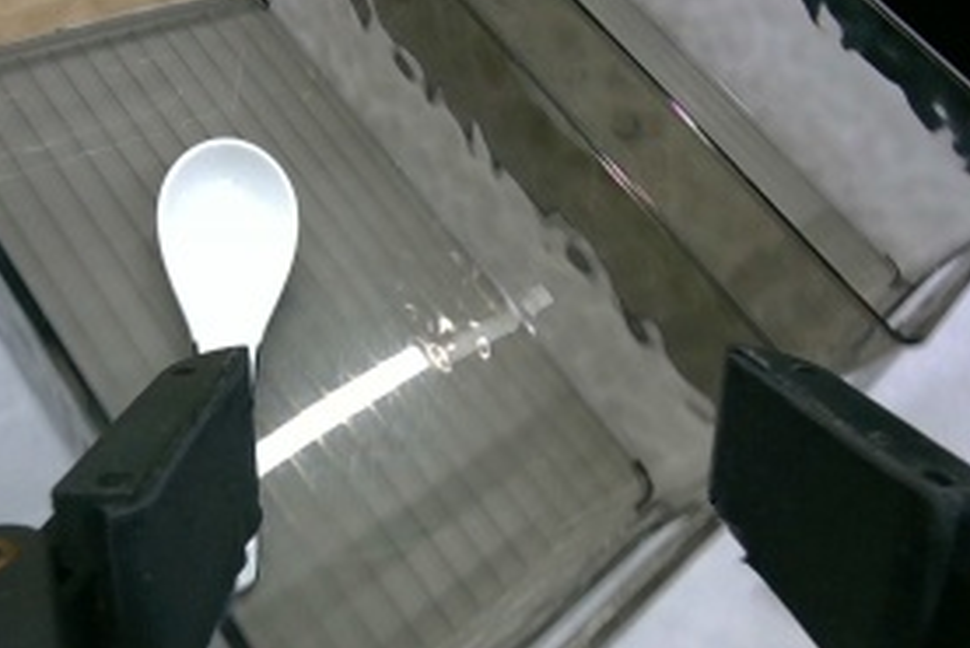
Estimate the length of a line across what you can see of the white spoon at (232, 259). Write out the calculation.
Physical size ≈ 3.7 cm
Edges: (166, 259), (292, 259)
Apparent size = 292 - 166 = 126 px
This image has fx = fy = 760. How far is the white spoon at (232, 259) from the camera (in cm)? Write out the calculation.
Depth = focal length × physical size / apparent size = 760 × 3.7 / 126 = 22.3 cm
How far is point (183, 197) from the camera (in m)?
0.231
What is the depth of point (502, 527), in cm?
23.5
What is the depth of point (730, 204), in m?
0.238
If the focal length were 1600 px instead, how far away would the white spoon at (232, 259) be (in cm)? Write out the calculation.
Depth = focal length × physical size / apparent size = 1600 × 3.7 / 126 = 47.0 cm
